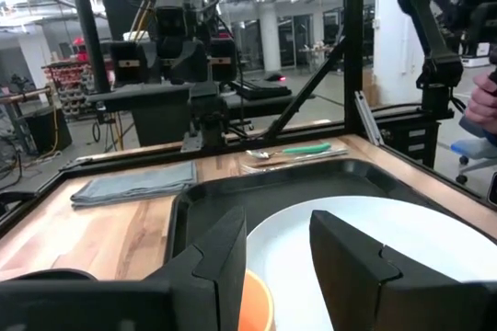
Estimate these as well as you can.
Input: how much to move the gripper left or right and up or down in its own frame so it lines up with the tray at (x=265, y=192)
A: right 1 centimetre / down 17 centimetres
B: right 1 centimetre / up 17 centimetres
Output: A
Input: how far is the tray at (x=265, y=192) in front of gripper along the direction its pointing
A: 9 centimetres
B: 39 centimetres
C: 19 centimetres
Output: B
